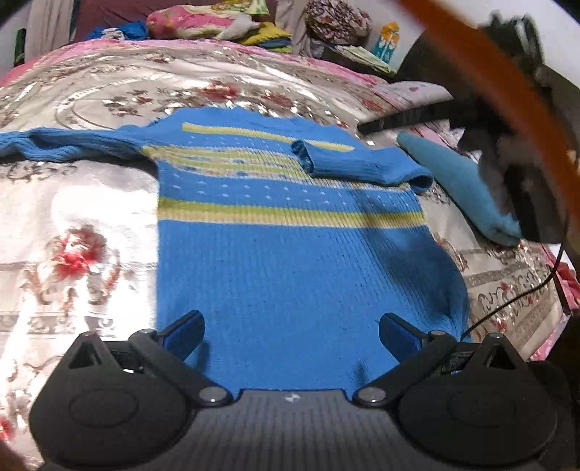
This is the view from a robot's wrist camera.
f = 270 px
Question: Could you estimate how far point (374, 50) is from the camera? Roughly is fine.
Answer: 1507 mm

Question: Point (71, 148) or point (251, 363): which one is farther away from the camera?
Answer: Point (71, 148)

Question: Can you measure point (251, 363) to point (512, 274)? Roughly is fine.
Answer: 489 mm

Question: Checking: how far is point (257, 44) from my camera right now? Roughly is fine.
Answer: 1347 mm

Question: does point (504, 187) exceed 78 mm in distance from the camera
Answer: Yes

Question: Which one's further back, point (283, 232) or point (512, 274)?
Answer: Point (512, 274)

